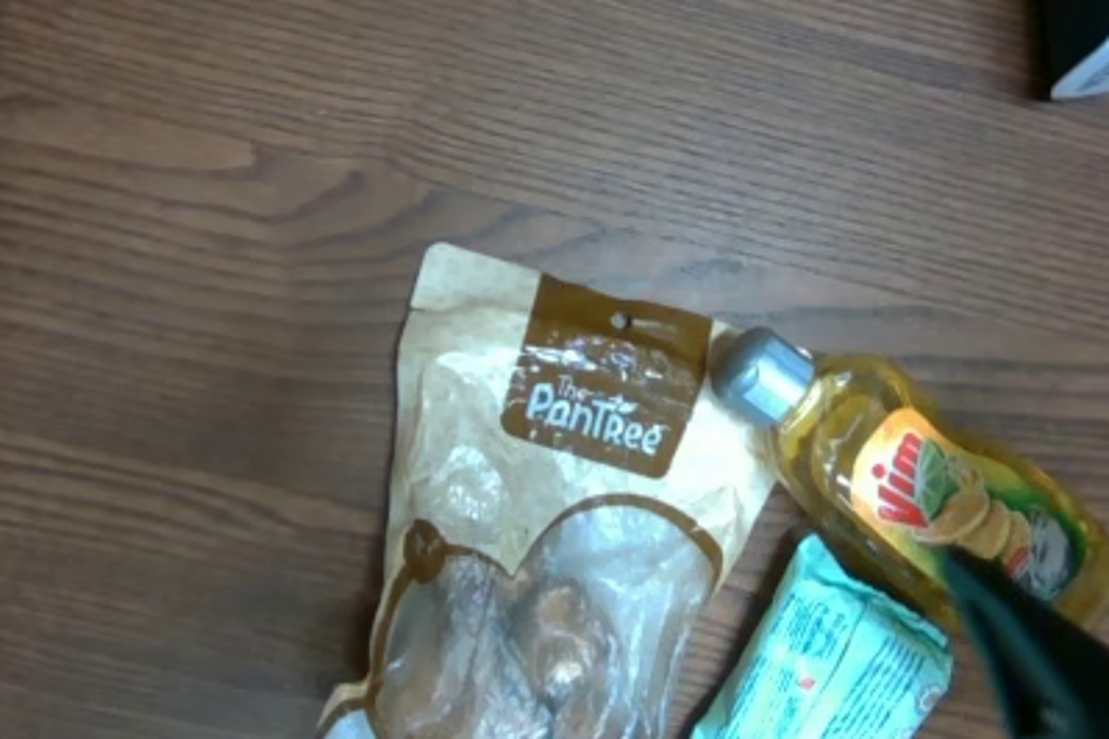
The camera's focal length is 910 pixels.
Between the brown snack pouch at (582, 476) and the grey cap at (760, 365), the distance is 3 inches.
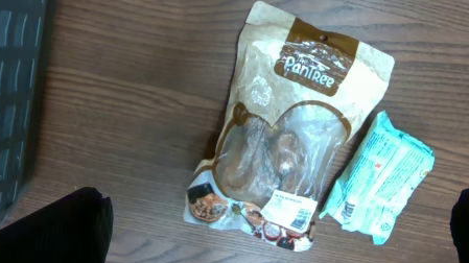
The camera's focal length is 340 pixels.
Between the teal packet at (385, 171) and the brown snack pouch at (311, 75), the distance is 5 inches.
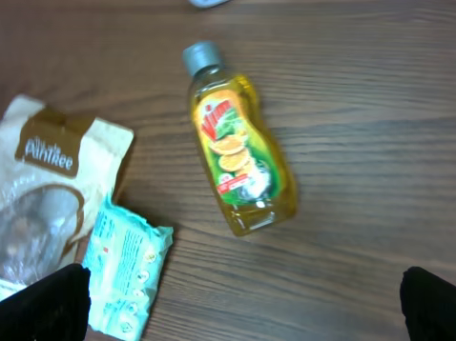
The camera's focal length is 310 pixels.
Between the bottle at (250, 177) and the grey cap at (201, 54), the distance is 4 inches.
